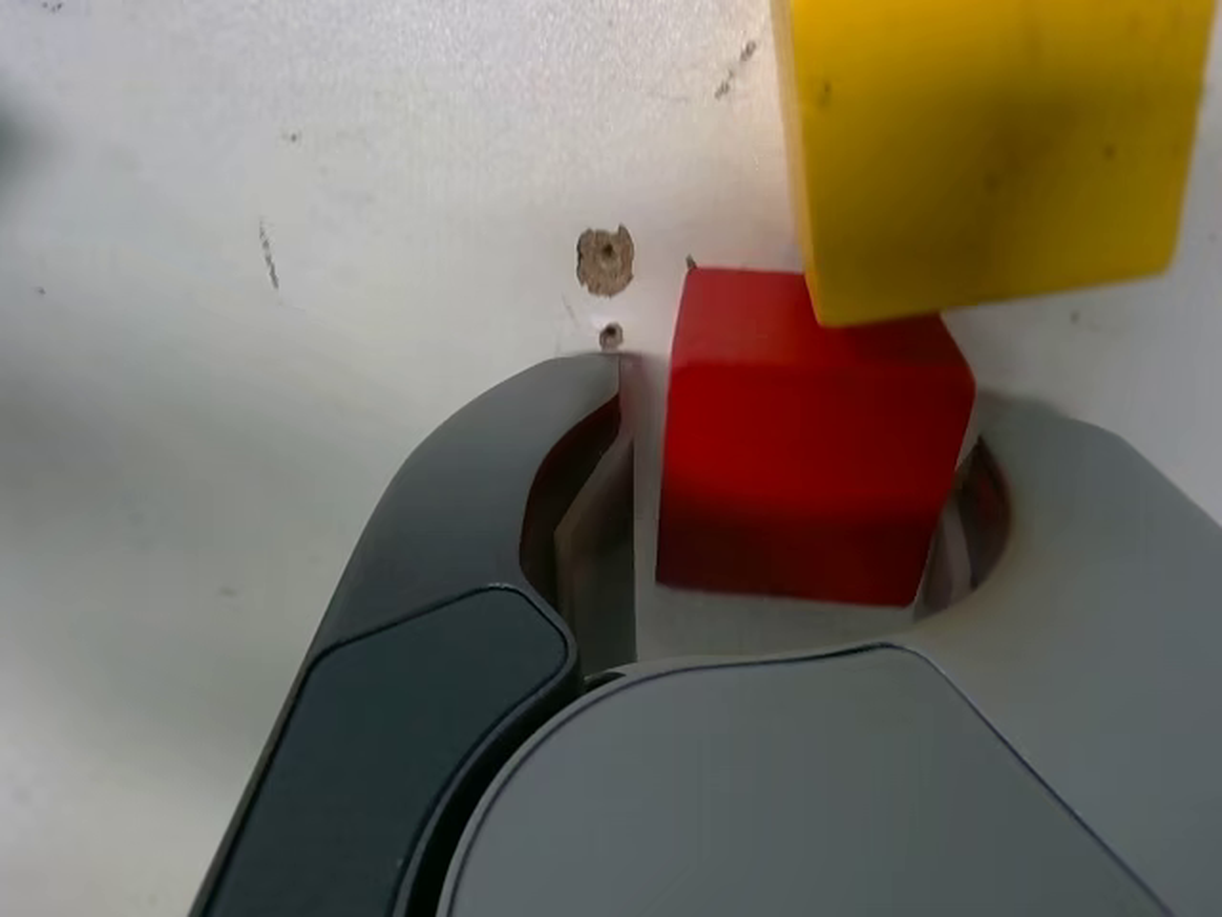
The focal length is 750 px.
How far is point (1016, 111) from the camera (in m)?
0.077
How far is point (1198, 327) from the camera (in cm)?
12.5
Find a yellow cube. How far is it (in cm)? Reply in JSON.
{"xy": [984, 146], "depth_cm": 7.9}
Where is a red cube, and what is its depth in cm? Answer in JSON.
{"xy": [802, 447], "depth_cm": 10.0}
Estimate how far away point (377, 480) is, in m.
0.166
